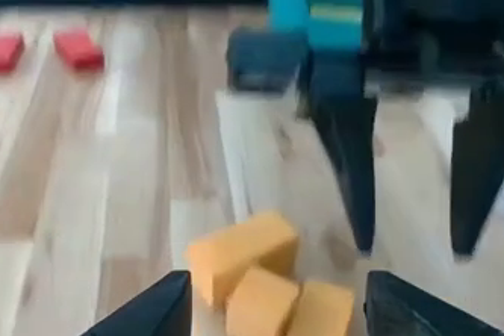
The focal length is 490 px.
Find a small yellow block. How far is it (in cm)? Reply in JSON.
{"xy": [264, 295], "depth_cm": 25.2}
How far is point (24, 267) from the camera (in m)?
0.30
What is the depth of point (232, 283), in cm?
27.3
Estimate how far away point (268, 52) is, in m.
0.20
